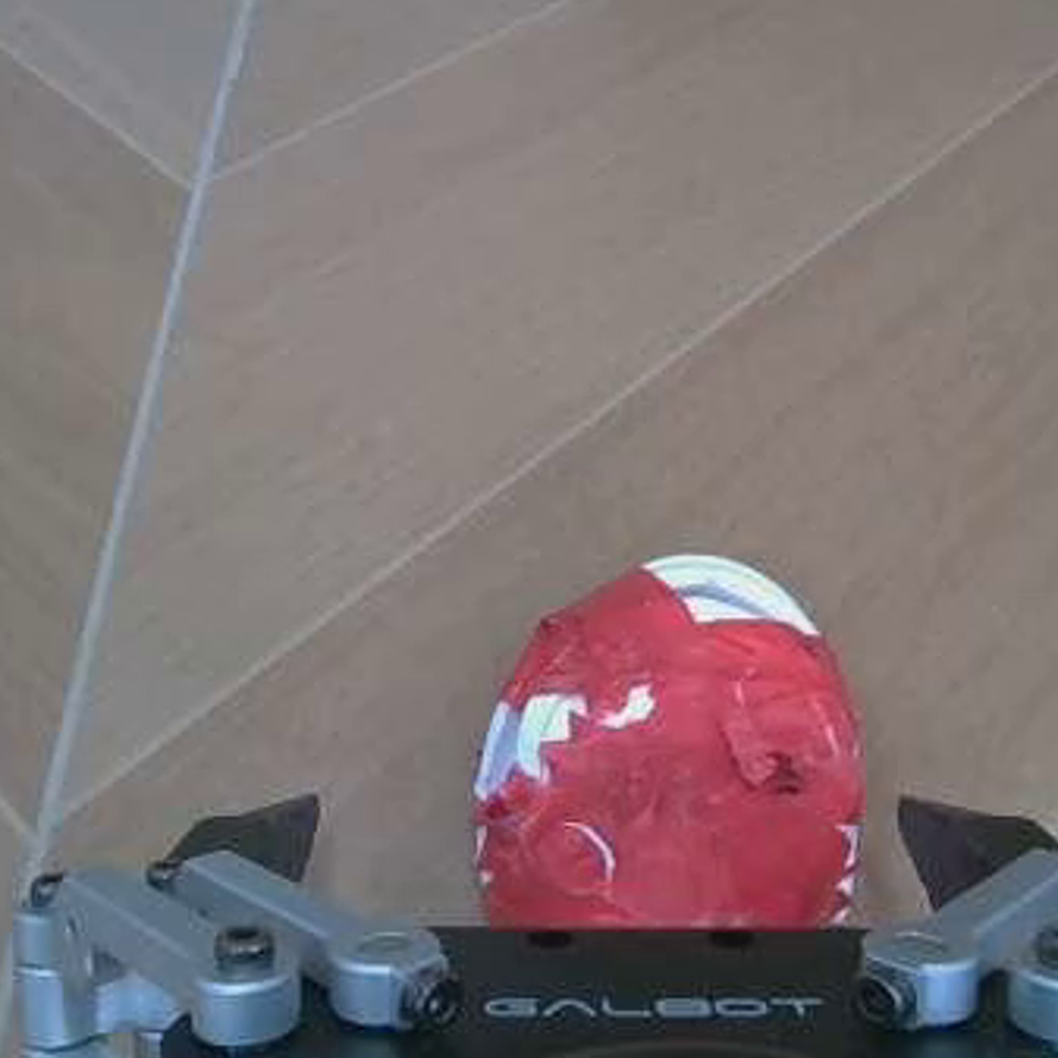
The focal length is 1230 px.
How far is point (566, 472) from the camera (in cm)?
30.1
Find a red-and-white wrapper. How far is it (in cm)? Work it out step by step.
Position in the image: (673, 764)
Opposite edges: (488, 740), (858, 740)
Size in the image = 858 - 488 = 370 px
Actual size ≈ 6.6 cm
Depth = focal length * actual size / size in the image = 1230 * 6.6 / 370 = 21.9 cm
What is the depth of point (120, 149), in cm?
37.0
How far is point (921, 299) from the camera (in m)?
0.35
